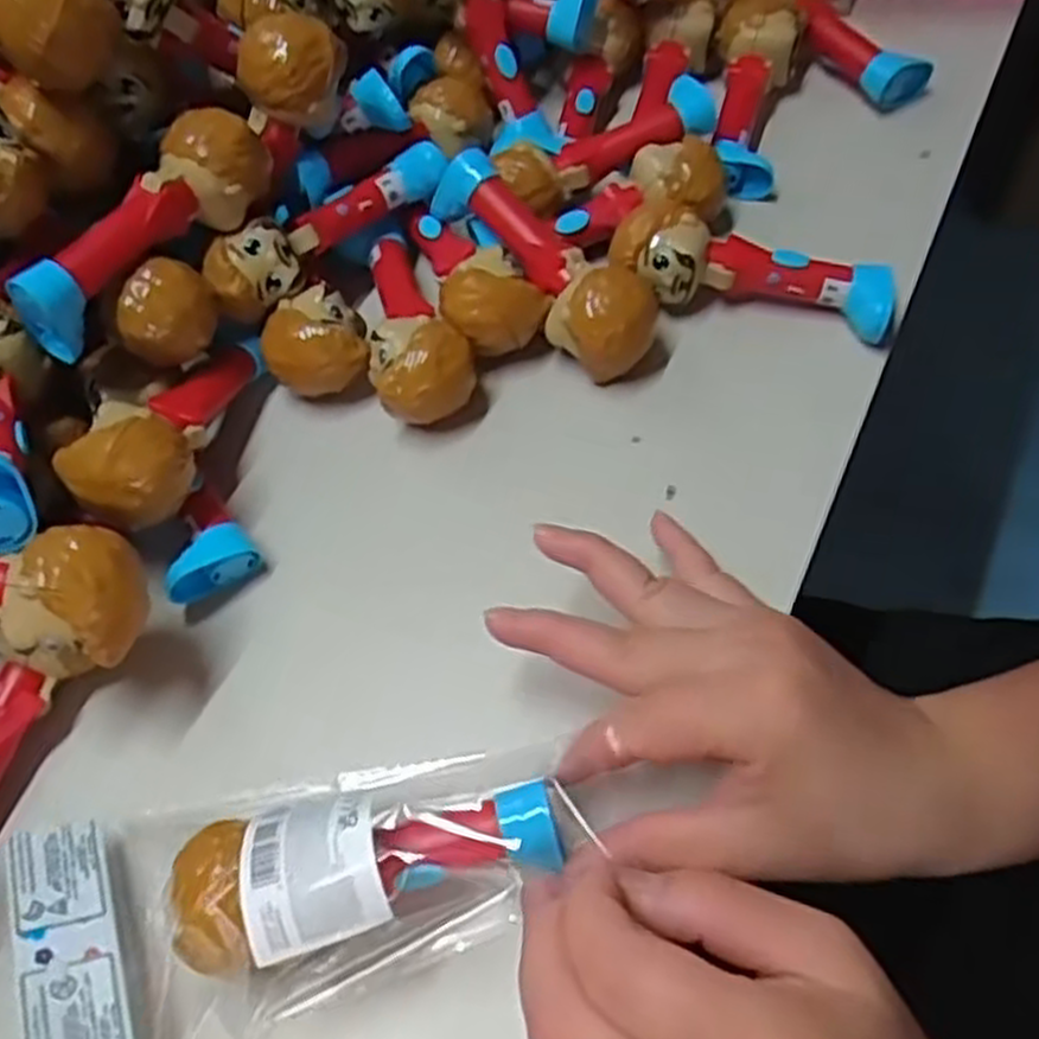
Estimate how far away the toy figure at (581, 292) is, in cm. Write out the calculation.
Edge pixels: (443, 171), (648, 354)
Physical span ≈ 12.5 cm
Apparent span = √((648 - 443)² + (354 - 171)²) = 275 px
Focal length ≈ 950 px
Depth = focal length · physical span / apparent span = 950 · 12.5 / 275 = 43.2 cm
